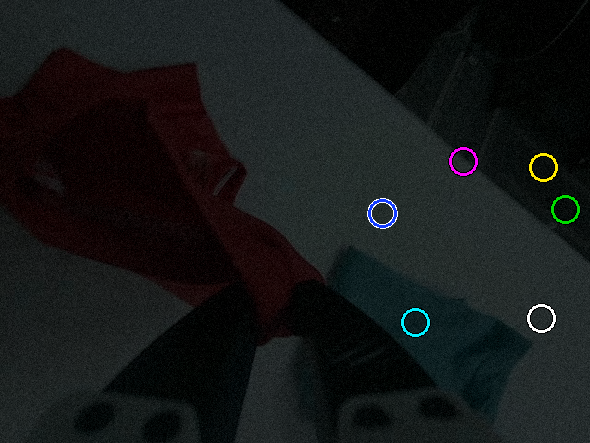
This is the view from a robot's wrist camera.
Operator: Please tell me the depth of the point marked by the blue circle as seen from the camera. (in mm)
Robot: 375
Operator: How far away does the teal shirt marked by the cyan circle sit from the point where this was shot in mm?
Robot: 337
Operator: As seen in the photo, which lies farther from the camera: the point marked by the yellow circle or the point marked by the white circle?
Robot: point marked by the yellow circle
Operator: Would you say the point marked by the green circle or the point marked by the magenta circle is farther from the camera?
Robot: point marked by the green circle
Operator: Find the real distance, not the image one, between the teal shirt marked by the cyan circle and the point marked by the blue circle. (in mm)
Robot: 99
